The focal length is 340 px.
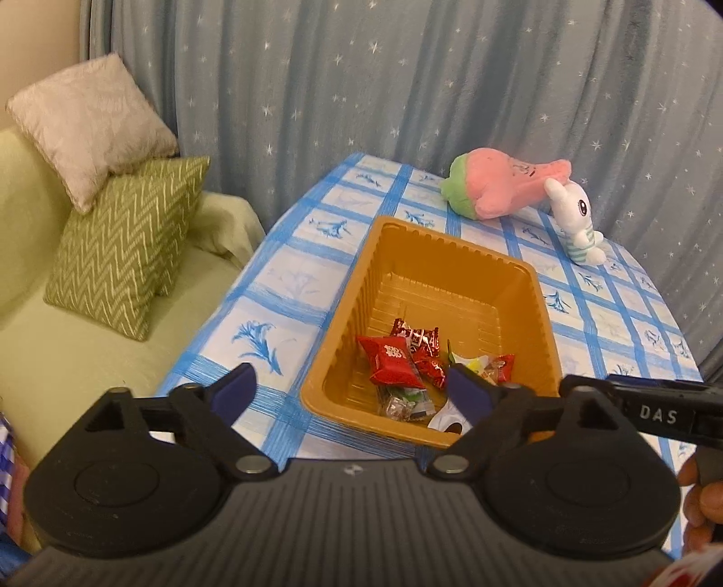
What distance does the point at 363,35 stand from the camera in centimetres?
63.1

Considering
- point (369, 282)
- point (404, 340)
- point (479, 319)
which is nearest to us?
point (404, 340)

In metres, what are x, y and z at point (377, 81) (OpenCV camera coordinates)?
(0.061, -0.486, 0.699)

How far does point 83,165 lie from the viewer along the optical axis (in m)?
0.588

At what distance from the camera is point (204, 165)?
80.5 centimetres

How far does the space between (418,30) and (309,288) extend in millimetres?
647

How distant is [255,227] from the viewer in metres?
0.901

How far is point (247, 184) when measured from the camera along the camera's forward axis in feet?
3.178

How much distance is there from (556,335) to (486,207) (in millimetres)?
236

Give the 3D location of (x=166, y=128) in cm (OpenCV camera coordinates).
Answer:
(-58.5, -49.5, 86.3)

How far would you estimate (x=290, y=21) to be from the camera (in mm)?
619

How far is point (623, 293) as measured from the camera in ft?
1.705

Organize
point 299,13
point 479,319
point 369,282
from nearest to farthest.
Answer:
point 369,282
point 479,319
point 299,13

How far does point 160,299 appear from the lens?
759 mm

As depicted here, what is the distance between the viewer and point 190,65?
0.741 metres

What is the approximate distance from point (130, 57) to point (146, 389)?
40.05 inches

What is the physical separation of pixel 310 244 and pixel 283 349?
0.176 meters

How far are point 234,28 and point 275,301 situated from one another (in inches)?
32.80

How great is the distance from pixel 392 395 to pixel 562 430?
0.204 m

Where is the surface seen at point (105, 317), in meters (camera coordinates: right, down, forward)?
(-0.566, 0.073, 0.620)

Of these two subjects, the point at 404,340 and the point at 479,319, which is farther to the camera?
the point at 479,319

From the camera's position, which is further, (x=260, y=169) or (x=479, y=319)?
(x=260, y=169)

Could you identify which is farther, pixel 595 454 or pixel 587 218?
pixel 587 218
